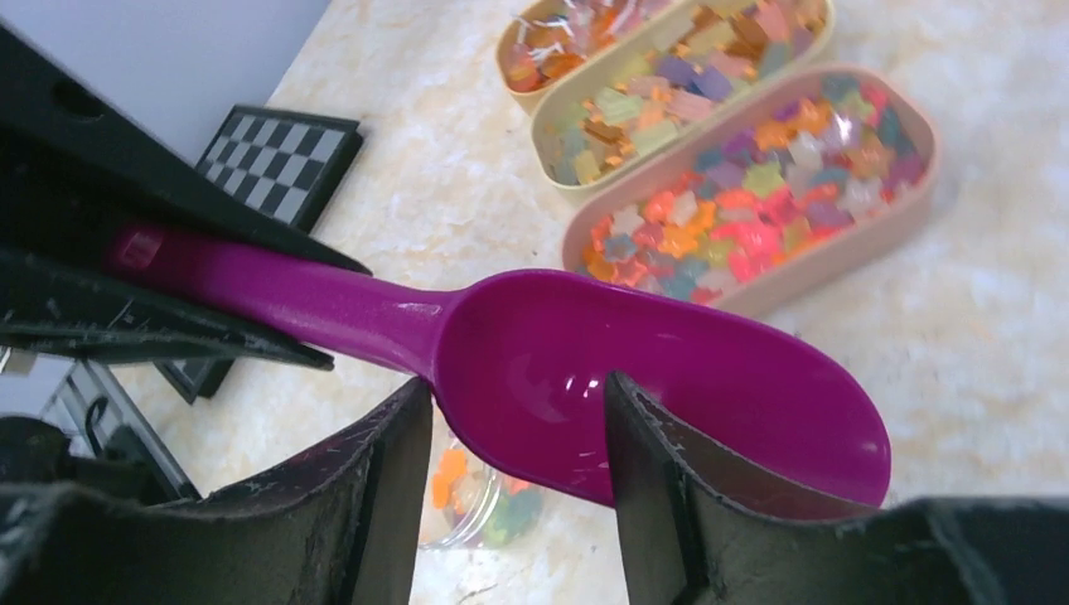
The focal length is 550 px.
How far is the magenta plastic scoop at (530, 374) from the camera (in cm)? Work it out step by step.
Physical span ≈ 22.5 cm
Edge pixels: (110, 267), (888, 465)
Apparent span = √((888 − 110)² + (465 − 267)²) = 803 px
Distance = focal length × physical span / apparent span = 550 × 22.5 / 803 = 15.4 cm
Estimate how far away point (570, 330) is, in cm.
15.8
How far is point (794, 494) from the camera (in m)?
0.070
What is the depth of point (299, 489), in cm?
7.2
